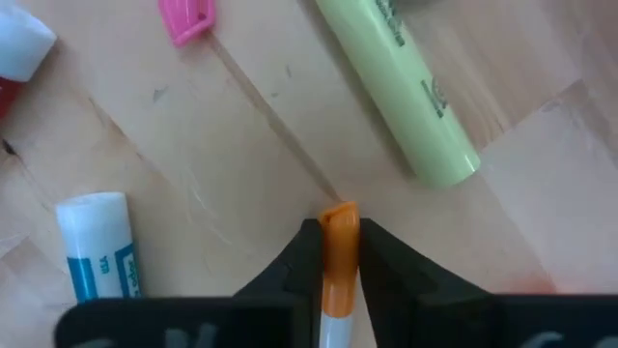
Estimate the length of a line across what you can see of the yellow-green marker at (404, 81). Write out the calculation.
Actual size ≈ 1.7 cm
Edge pixels: (372, 100), (427, 68)
Size in the image = √((427 − 372)² + (100 − 68)²) = 64 px
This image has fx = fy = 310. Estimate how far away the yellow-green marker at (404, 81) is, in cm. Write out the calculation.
Distance from the camera = focal length × actual size / size in the image = 310 × 1.7 / 64 = 8.2 cm
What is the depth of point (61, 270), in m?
0.10
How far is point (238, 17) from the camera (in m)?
0.09
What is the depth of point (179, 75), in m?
0.10
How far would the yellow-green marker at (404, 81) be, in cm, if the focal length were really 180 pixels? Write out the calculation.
Distance from the camera = focal length × actual size / size in the image = 180 × 1.7 / 64 = 4.8 cm
